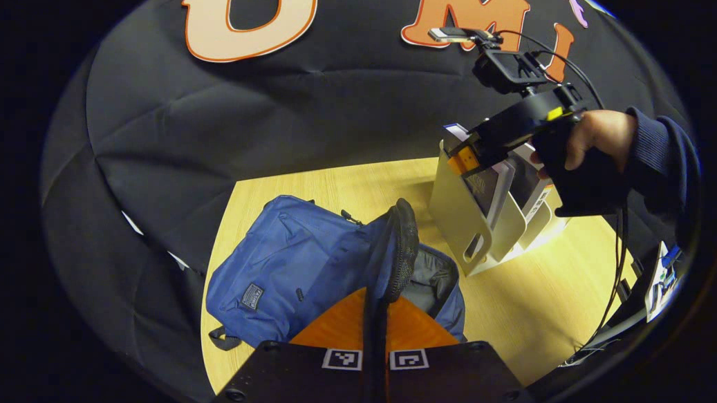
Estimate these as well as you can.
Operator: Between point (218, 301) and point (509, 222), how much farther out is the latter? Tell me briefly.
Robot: Roughly 73 mm farther from the camera.
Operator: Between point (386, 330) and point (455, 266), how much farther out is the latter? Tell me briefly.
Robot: Roughly 251 mm farther from the camera.
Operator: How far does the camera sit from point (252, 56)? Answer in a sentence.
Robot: It's about 303 mm away.
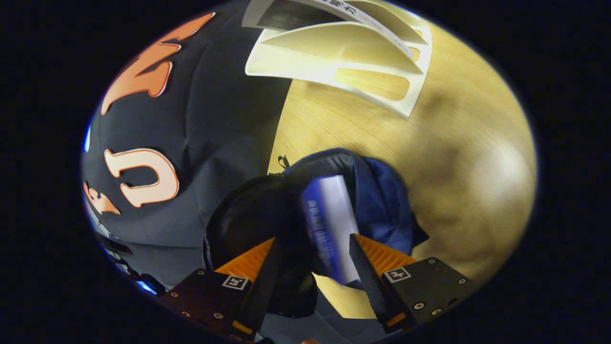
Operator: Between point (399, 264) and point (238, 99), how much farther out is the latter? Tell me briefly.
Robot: Roughly 280 mm farther from the camera.
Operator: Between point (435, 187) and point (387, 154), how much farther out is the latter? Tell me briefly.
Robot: Roughly 58 mm farther from the camera.
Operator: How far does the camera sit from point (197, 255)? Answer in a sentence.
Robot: It's about 510 mm away.
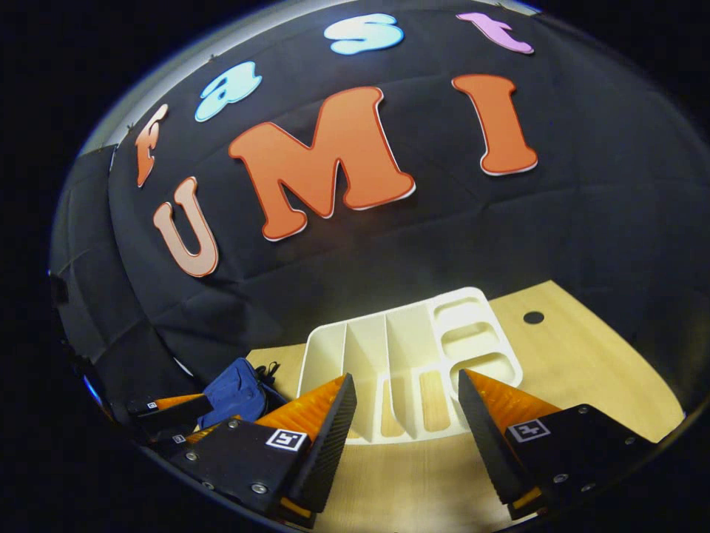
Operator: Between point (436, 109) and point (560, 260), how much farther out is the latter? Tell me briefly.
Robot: Roughly 112 mm farther from the camera.
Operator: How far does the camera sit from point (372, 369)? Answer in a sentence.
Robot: It's about 475 mm away.
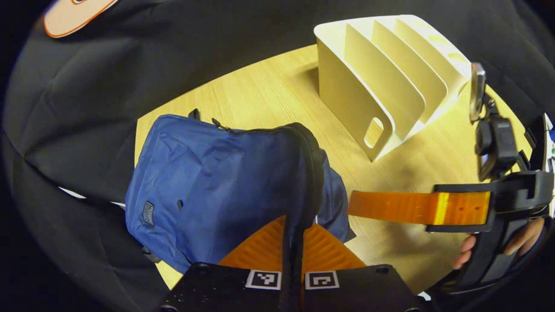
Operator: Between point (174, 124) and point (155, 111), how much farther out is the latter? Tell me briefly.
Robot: Roughly 170 mm farther from the camera.
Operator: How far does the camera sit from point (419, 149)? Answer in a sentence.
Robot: It's about 334 mm away.
